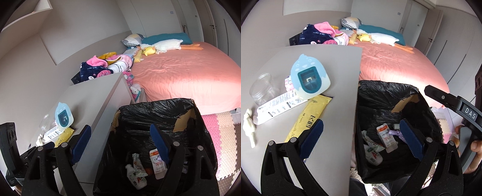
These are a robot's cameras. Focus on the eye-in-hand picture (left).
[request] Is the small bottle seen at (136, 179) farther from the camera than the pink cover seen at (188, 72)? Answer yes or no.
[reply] no
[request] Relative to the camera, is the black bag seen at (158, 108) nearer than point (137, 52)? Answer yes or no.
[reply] yes
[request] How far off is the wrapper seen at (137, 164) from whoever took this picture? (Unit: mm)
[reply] 333mm
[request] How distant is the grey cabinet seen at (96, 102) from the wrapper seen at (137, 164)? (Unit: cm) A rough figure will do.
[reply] 32cm
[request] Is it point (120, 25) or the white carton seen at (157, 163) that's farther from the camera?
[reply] point (120, 25)
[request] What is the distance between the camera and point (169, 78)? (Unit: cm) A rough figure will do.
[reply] 72cm
